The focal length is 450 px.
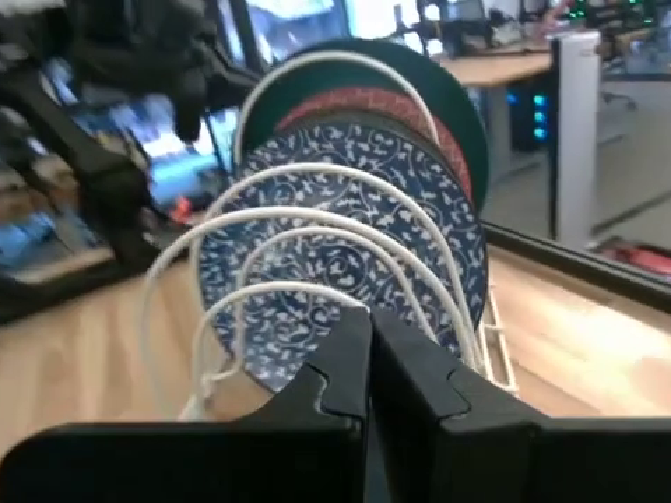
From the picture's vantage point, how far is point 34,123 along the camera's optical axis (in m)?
0.612

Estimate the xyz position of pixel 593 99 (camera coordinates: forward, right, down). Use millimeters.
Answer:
(1665, 961, -565)

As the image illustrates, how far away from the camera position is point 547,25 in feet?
10.526

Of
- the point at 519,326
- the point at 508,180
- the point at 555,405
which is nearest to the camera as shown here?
the point at 555,405

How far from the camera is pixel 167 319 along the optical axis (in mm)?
521

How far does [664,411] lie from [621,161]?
3.179 metres

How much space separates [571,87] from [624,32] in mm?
1998

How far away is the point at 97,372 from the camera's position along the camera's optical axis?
0.452 metres

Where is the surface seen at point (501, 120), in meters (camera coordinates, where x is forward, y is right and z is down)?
(2.912, 1.073, -0.846)

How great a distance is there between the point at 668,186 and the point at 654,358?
270.3 centimetres

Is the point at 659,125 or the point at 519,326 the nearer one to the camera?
the point at 519,326

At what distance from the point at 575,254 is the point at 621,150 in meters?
3.226

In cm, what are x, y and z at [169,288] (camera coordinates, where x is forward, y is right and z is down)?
(59.1, -21.6, 4.8)

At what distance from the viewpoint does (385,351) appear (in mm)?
83

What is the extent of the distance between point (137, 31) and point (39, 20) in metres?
0.098

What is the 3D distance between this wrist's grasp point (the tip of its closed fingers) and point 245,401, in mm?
291

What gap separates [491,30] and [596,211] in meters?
1.925

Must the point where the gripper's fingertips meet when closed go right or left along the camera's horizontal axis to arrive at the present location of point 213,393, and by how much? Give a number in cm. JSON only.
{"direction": "left", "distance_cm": 11.5}

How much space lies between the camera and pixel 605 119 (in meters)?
3.602

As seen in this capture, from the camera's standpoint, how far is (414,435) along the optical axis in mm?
66

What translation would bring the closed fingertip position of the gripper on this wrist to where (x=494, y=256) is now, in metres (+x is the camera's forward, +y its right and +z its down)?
(0.388, 0.164, -0.012)

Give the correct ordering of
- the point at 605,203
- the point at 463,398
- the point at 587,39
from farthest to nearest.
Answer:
the point at 605,203 → the point at 587,39 → the point at 463,398

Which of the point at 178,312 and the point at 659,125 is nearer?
the point at 178,312

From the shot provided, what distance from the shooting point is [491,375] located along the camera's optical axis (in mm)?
338

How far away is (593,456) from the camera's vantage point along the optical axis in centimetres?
3.5

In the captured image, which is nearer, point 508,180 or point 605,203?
point 605,203

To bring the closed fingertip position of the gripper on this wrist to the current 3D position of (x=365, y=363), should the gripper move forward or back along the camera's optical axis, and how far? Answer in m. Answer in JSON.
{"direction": "back", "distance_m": 0.034}
